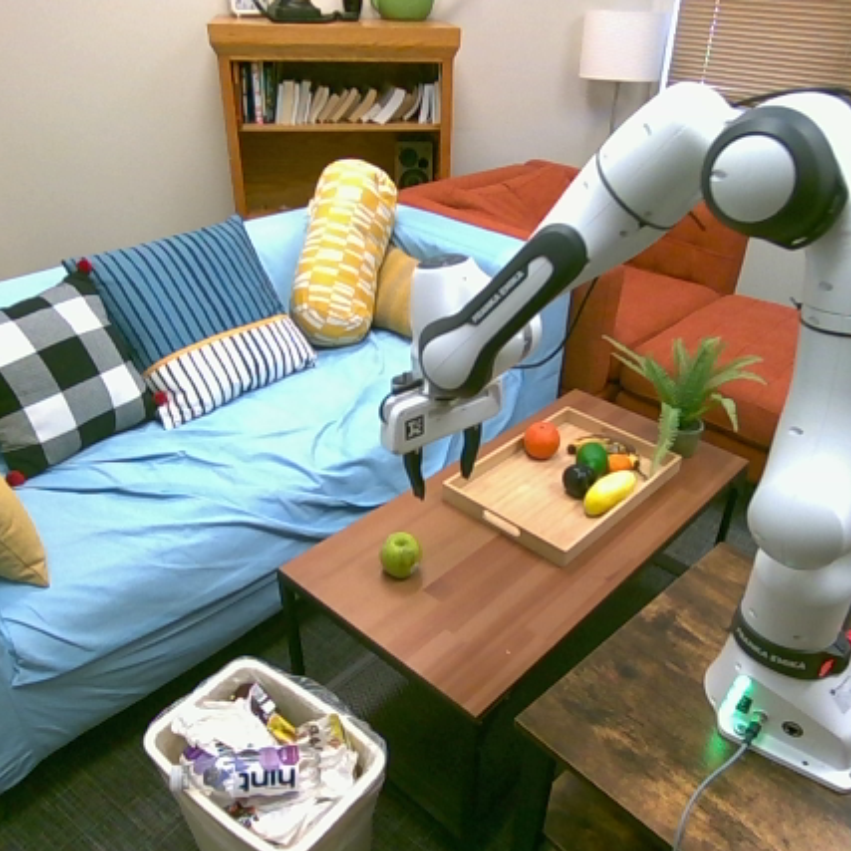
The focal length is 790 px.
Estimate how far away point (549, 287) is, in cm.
83.3
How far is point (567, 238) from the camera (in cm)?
81.2
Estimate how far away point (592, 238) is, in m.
0.811
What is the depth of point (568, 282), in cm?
83.6
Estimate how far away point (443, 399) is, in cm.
109.8
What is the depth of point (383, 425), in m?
1.090
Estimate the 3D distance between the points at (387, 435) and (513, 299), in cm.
30.7
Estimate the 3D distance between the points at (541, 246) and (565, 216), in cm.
3.8
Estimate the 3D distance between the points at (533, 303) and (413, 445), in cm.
32.7
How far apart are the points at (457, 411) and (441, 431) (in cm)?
3.7
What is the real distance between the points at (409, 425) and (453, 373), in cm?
18.3
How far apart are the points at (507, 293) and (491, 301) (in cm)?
2.1
